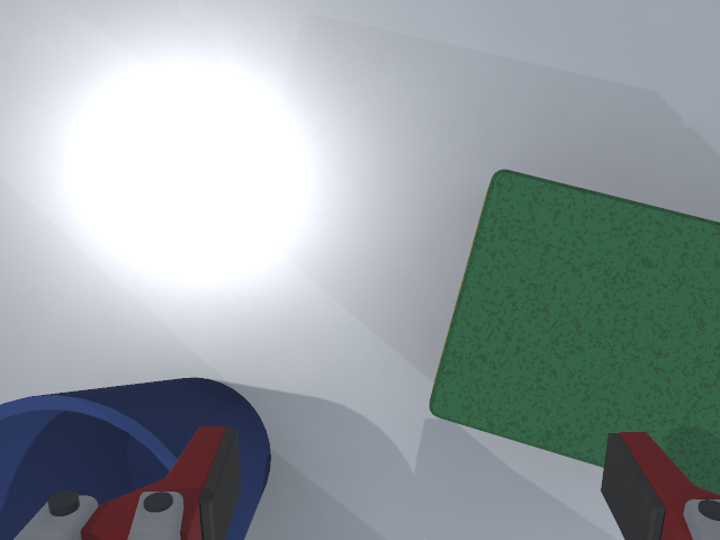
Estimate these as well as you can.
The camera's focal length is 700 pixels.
Prompt: Find the depth of the sponge at (587, 325). (in centimetres) A rough figure will do. Return JSON.
Response: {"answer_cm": 17}

Prompt: Tell me the distance between the sponge at (587, 325) and the cup at (113, 455). (in centimetres) A rough figure will do. Return JSON.
Response: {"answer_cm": 15}

Prompt: Estimate the distance from the camera to the cup at (113, 455). (in centimetres) A rough figure will do. Return JSON.
Response: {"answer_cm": 21}

Prompt: What depth does the camera see the spot at (417, 200) at (centimetres)? A rough figure will do. Return JSON.
Response: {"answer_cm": 21}

Prompt: Where along the depth axis is the spot at (161, 101), counting from the camera (centimetres)? A rough figure will do. Return JSON.
Response: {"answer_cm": 22}

Prompt: Given 35 centimetres, is the spot at (360, 183) nearer the camera than that? Return JSON.
Response: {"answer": true}

